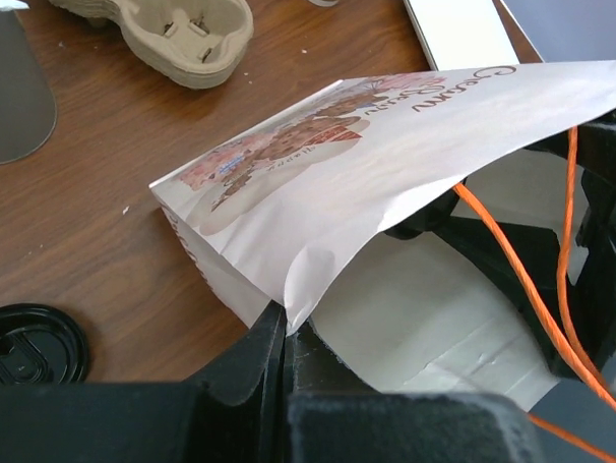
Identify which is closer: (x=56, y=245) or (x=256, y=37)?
(x=56, y=245)

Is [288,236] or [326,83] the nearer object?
[288,236]

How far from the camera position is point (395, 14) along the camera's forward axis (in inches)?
21.26

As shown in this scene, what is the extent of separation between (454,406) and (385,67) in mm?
537

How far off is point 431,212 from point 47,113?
0.329 metres

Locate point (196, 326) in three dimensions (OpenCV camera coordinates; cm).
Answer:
(-10.3, 8.7, 36.5)

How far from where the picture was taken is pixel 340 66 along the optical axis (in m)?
0.487

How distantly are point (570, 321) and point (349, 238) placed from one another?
13.2 cm

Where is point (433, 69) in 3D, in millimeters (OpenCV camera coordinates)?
(161, -208, 508)

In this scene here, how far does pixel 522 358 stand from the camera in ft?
0.755

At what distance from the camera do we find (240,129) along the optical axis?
1.391ft

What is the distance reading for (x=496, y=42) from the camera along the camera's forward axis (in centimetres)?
55.2

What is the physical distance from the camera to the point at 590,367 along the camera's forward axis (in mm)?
173

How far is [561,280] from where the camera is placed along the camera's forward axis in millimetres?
201

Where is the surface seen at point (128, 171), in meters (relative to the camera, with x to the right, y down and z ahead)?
(-0.170, -0.057, 0.375)

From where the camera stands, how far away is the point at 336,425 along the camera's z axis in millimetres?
32

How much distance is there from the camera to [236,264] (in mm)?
151

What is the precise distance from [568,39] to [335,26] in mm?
426

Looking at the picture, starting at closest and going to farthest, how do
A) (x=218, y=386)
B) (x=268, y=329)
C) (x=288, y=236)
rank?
(x=218, y=386), (x=268, y=329), (x=288, y=236)

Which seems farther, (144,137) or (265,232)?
(144,137)

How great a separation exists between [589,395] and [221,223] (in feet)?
1.795

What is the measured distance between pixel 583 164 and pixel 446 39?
0.426 meters

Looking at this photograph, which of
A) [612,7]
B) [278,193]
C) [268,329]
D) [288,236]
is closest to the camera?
[268,329]
